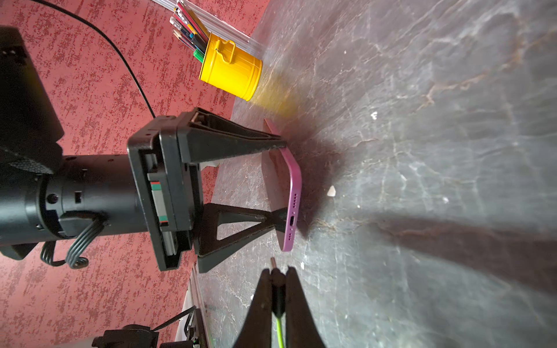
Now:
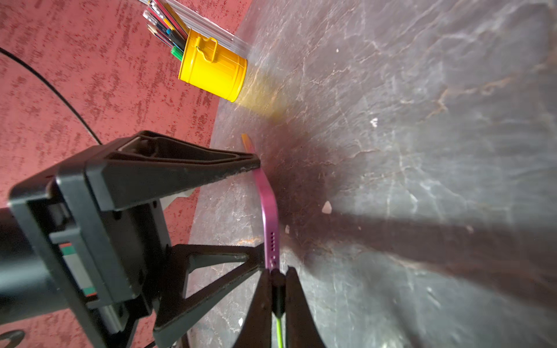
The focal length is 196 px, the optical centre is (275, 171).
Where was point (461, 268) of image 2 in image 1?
[437, 231]
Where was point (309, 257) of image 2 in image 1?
[315, 235]
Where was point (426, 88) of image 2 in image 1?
[417, 85]
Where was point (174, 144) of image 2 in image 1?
moved
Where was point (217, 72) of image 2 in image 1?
[234, 72]
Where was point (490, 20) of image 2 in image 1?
[470, 27]
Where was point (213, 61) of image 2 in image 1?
[231, 62]
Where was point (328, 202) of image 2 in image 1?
[333, 186]
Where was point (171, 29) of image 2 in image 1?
[194, 33]
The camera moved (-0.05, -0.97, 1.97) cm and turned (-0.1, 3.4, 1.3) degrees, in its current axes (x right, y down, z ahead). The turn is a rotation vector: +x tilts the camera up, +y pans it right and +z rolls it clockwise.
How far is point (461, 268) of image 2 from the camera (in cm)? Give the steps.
Match in image 1: (437, 231)
Lens distortion: small, but non-square pixels can throw off triangulation
Depth ≈ 7.0 cm
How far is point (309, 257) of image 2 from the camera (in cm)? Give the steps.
Match in image 1: (315, 235)
Lens distortion: small, but non-square pixels can throw off triangulation
Depth ≈ 13.6 cm
